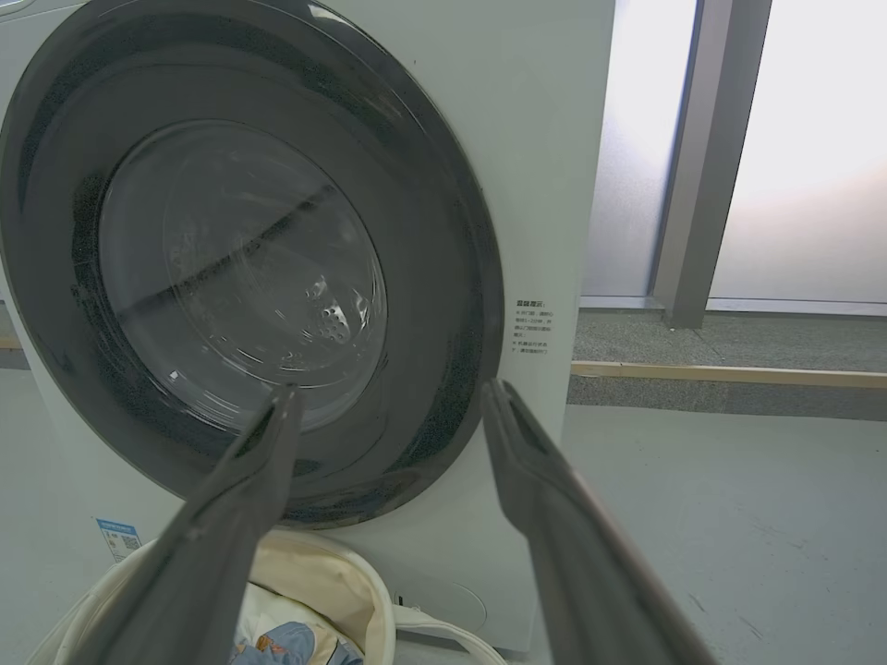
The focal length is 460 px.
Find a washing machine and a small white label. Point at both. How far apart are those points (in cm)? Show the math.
Washing machine: at (280, 176), depth: about 38.7 cm
Small white label: at (530, 315), depth: about 37.0 cm
Offset across the image: about 23.9 cm
Depth offset = 38.7 - 37.0 = 1.7 cm
Distance = sqrt(offset across the image^2 + depth offset^2) = sqrt(23.9^2 + 1.7^2) = 24.0 cm
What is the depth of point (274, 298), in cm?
45.7
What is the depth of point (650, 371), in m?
1.023
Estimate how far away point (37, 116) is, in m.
0.362
